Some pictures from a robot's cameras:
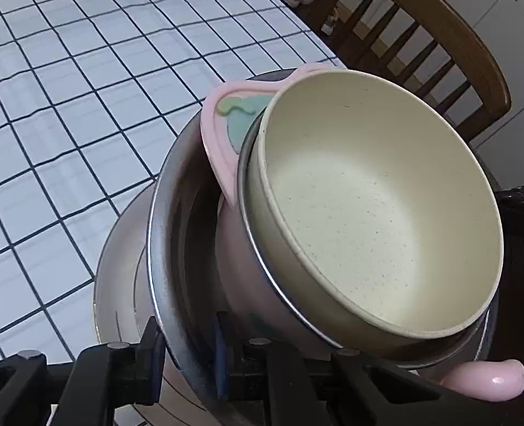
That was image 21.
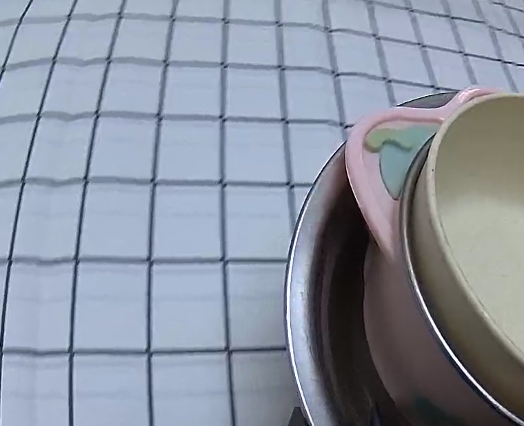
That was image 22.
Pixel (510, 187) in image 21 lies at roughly one hundred seventy-six centimetres from the camera.
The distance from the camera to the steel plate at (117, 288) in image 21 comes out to twenty-two centimetres.
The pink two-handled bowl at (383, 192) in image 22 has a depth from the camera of fifteen centimetres.
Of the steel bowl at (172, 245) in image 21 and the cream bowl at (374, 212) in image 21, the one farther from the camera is the cream bowl.
